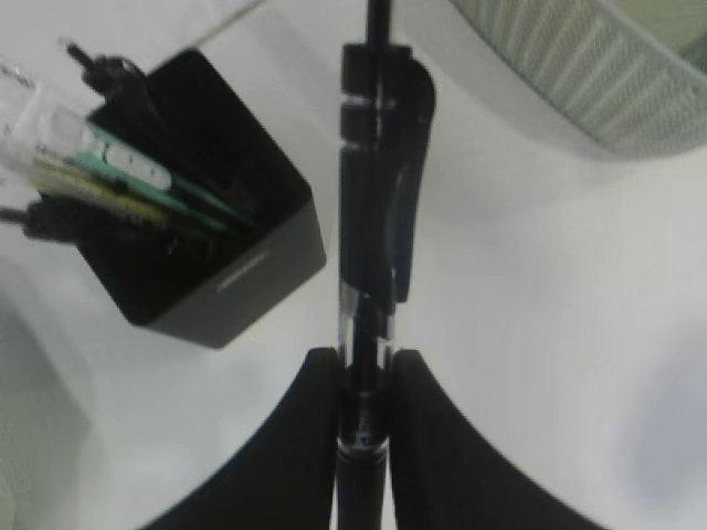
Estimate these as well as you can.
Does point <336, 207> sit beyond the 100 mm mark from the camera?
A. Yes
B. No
A. Yes
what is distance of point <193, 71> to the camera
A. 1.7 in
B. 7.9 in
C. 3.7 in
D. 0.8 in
B. 7.9 in
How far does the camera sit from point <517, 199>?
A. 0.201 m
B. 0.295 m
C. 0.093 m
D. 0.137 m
B. 0.295 m
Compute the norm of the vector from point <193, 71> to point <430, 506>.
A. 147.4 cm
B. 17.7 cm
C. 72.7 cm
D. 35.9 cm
B. 17.7 cm
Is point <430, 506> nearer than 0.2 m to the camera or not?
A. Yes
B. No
A. Yes
